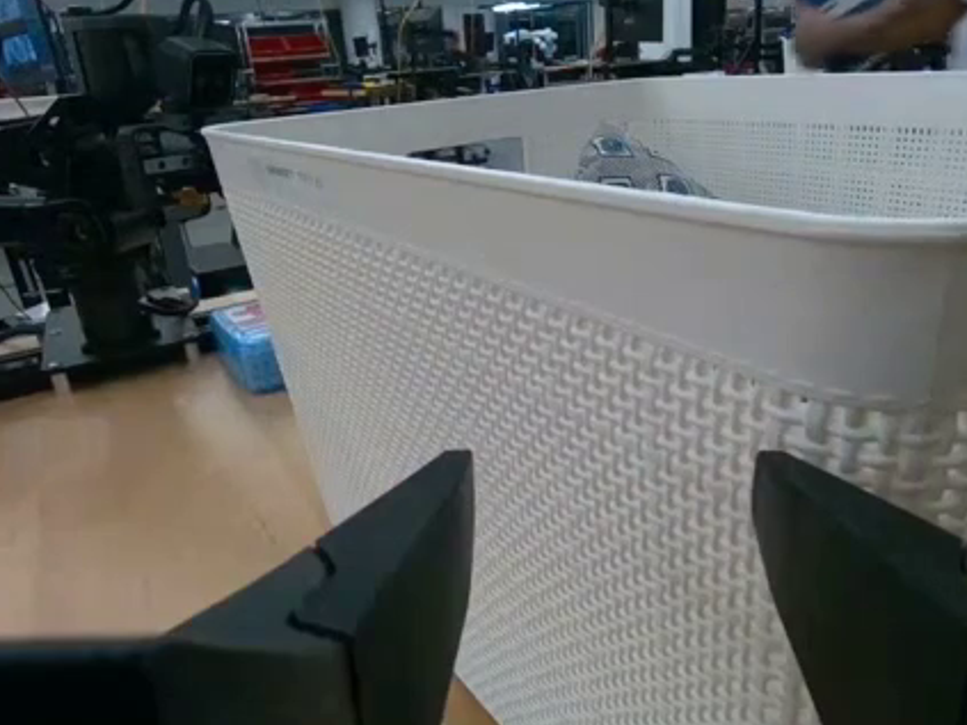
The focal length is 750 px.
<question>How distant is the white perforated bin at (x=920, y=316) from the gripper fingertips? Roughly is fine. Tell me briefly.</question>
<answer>5 cm, roughly.</answer>
